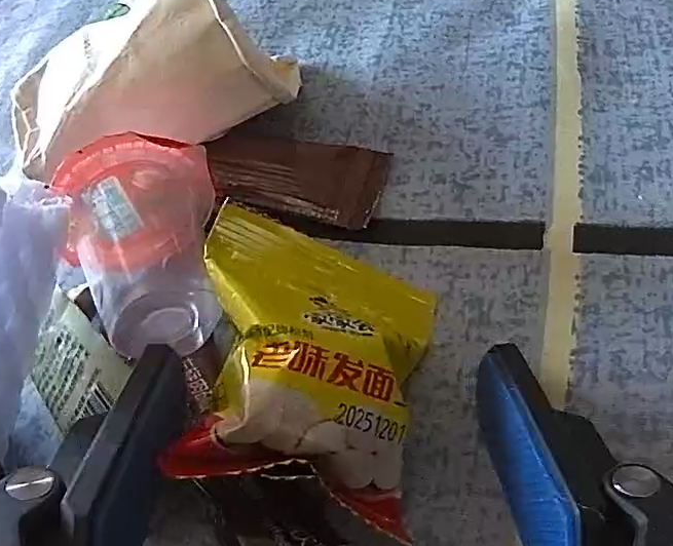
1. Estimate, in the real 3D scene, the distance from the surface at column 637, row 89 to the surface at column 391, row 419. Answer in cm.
11.4 cm
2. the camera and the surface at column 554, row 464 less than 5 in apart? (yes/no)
yes
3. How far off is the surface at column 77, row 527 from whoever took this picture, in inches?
2.9 in
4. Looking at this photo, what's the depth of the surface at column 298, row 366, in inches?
4.1 in
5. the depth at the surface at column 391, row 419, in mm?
111 mm
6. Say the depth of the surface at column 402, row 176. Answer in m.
0.163 m
